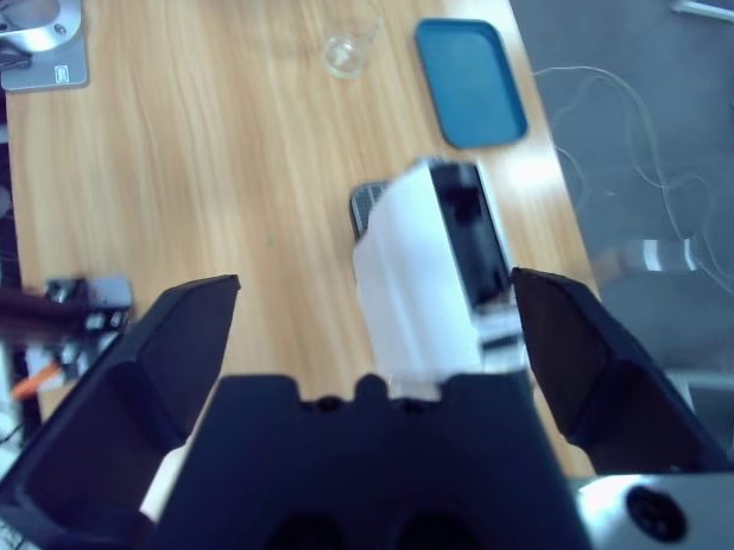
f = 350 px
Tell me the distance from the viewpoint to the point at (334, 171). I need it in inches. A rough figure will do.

21 inches

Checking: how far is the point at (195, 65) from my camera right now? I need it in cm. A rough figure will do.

50 centimetres

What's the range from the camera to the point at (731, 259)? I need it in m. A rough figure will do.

1.84 metres

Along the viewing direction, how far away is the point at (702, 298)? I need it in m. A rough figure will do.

1.72 metres

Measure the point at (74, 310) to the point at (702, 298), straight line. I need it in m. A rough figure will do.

2.42 metres

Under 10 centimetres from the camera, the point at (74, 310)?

no

